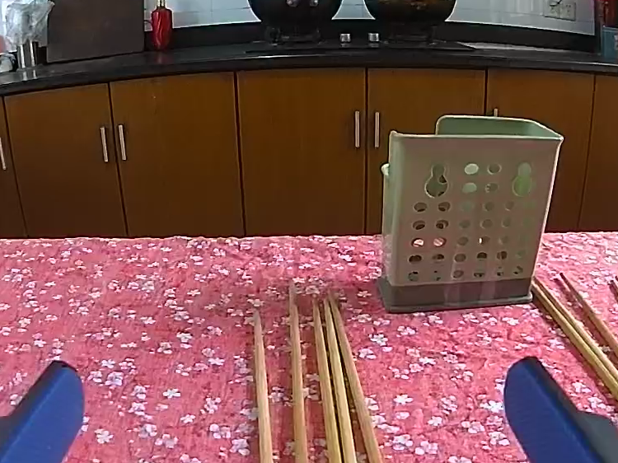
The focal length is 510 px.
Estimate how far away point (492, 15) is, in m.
1.859
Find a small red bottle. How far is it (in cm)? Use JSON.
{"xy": [159, 16], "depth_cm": 175.3}
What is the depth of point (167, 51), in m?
1.717
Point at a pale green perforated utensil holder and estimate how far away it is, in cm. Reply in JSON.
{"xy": [465, 191], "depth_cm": 35.0}
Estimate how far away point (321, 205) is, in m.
1.551
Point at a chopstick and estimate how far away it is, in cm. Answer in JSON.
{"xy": [347, 355], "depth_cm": 33.3}
